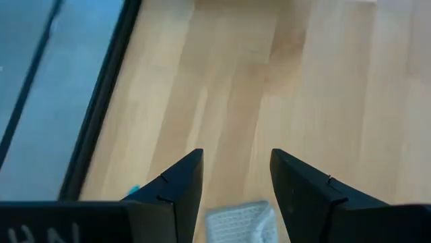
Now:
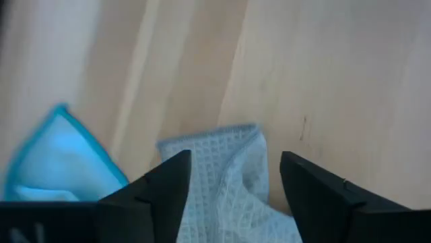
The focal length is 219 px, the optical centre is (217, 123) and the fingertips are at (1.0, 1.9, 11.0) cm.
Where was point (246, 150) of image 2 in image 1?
[263, 221]
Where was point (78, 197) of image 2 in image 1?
out of view
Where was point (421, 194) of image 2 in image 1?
out of view
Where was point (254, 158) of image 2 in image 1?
[268, 225]
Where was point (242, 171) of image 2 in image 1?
[262, 235]
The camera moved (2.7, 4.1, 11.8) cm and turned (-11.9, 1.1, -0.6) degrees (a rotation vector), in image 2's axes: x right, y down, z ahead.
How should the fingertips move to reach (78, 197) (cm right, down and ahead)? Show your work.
Match in image 1: out of view, so can't triangulate
Estimated depth ≈ 20.4 cm
Right of the camera ≈ -13.1 cm
Down from the camera ≈ 7.0 cm
Offset = (right, down, depth) - fingertips = (-13.1, 7.0, 20.4) - (1.0, 1.9, 11.0) = (-14.1, 5.1, 9.4) cm
Between the fingers? no
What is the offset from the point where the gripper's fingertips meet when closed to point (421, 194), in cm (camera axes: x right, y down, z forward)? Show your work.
Match in image 1: out of view, so can't triangulate
Estimated depth ≈ 17.5 cm
Right of the camera ≈ 16.5 cm
Down from the camera ≈ 5.7 cm
Offset = (right, down, depth) - fingertips = (16.5, 5.7, 17.5) - (1.0, 1.9, 11.0) = (15.5, 3.8, 6.5) cm
Between the fingers? no
